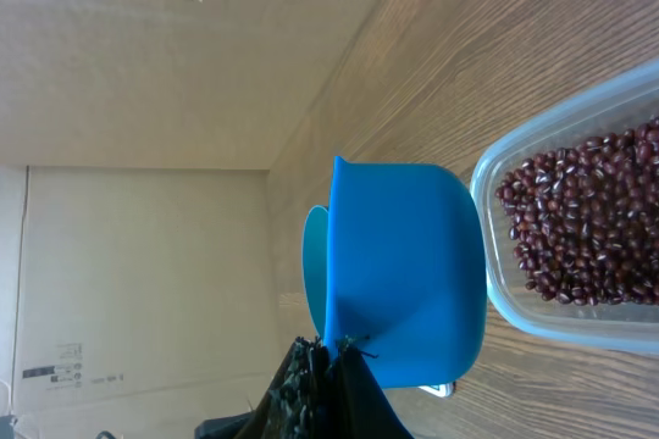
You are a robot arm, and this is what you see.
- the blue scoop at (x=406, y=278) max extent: 2.5 inches
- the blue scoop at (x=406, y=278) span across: 1.7 inches
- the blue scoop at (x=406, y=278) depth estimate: 3.9 inches
